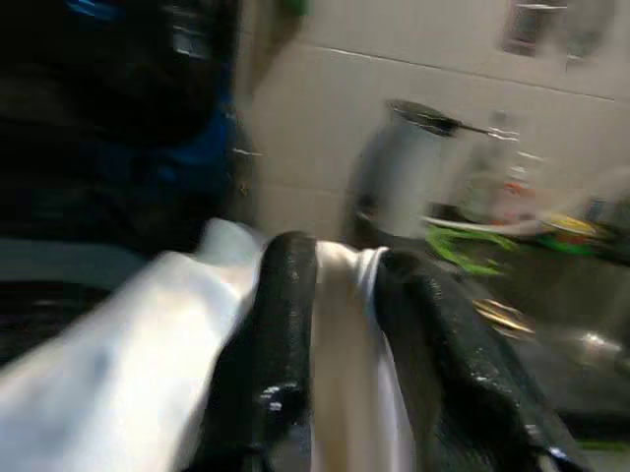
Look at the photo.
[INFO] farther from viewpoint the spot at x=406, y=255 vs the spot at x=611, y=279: The spot at x=611, y=279.
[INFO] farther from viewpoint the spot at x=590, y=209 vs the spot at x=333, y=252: The spot at x=590, y=209.
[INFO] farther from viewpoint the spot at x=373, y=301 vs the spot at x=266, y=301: The spot at x=373, y=301.
